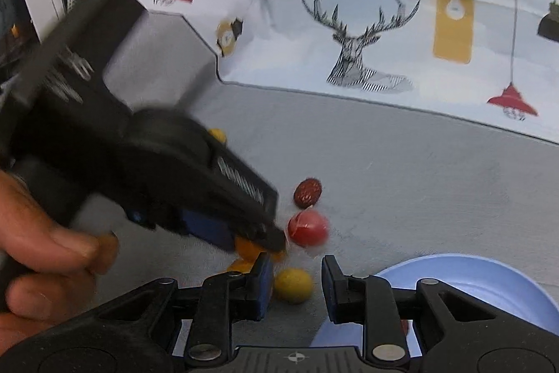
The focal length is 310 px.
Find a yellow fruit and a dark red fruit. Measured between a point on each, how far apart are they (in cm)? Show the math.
Yellow fruit: pixel (294, 284), depth: about 21.7 cm
Dark red fruit: pixel (308, 192), depth: about 28.2 cm
Difference across the image: about 6.7 cm
Depth difference = 28.2 - 21.7 = 6.5 cm
Straight-line distance = sqrt(difference across the image^2 + depth difference^2) = sqrt(6.7^2 + 6.5^2) = 9.3 cm
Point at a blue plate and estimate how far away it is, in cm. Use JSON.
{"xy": [489, 280], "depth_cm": 19.6}
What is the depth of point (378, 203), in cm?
28.0
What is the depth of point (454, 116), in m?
0.357
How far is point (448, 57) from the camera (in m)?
0.404
